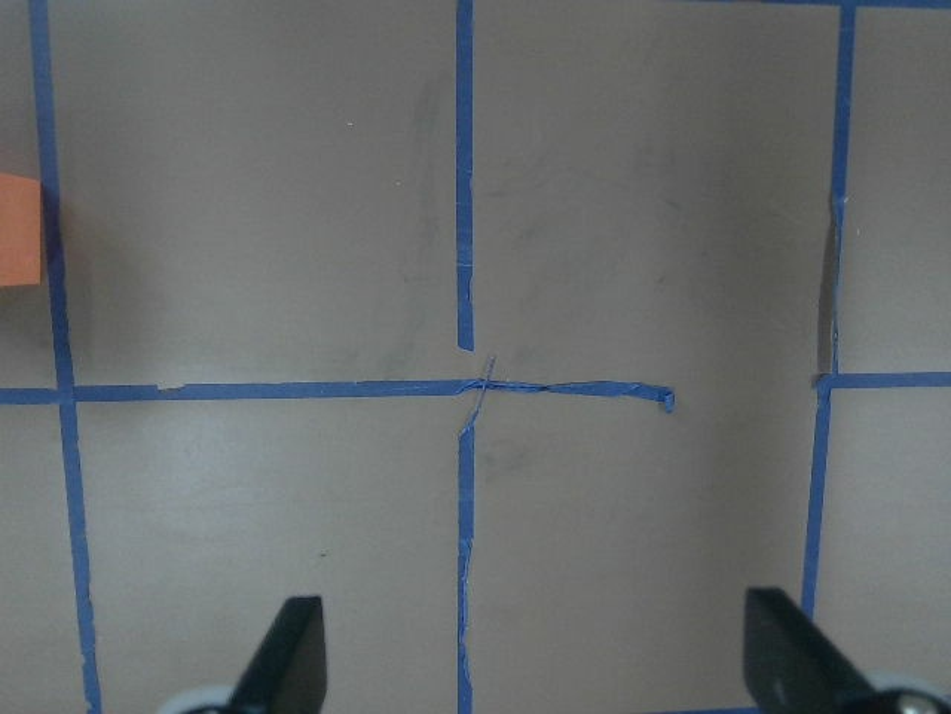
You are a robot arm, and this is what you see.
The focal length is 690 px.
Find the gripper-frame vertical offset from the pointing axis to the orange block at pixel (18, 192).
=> Up: 127 mm.
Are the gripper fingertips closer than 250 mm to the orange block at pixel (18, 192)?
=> No.
